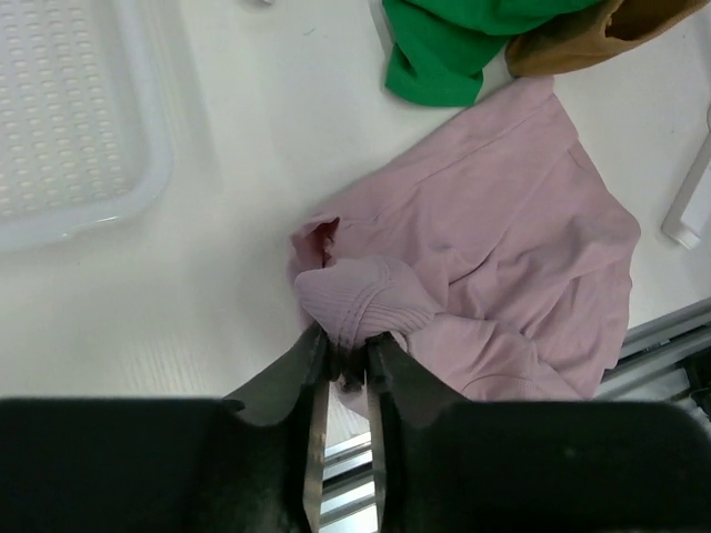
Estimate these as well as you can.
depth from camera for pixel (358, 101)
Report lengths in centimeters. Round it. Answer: 40 centimeters
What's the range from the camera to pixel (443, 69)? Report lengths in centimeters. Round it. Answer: 39 centimeters
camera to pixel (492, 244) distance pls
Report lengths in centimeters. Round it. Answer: 41 centimeters
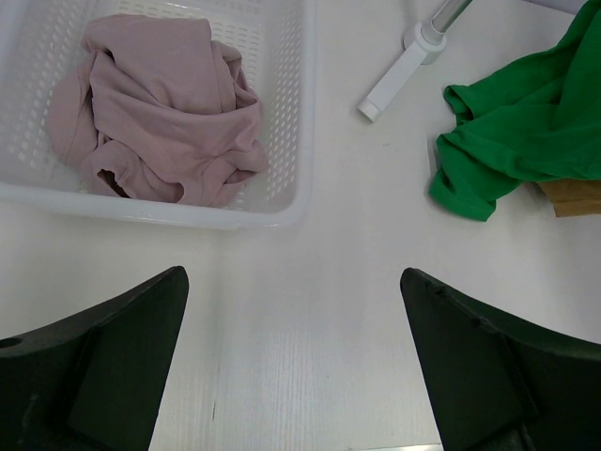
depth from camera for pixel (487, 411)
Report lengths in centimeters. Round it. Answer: 8 centimeters
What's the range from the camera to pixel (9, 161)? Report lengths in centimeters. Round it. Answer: 29 centimeters
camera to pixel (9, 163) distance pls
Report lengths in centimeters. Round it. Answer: 29 centimeters
